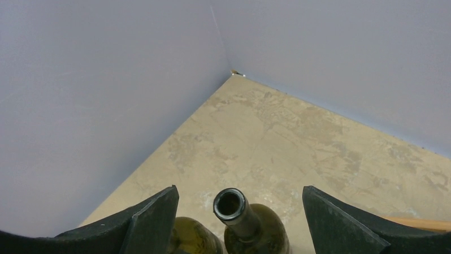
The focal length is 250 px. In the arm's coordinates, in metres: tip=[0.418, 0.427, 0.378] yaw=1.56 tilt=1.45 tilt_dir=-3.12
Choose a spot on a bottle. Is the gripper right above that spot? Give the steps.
Bottle: at (256, 242)
Going straight down, the gripper lands: below the image
Error right in the image ≈ -0.015 m
Error up in the image ≈ 0.011 m
Image right, in the arm's axes = (cos(yaw), sin(yaw)) = (cos(1.56), sin(1.56)) = (0.011, 1.000)
Image up, in the arm's axes = (-sin(yaw), cos(yaw)) = (-1.000, 0.011)
Move = error right · image right + error up · image up = -0.015 · (0.011, 1.000) + 0.011 · (-1.000, 0.011) = (-0.011, -0.015) m
Target = tip + move = (0.418, 0.427) + (-0.011, -0.015) = (0.407, 0.412) m
Length of the move = √((-0.011)² + (-0.015)²) = 0.019 m
Lined up (within 0.02 m)? 0.019 < 0.02, so yes
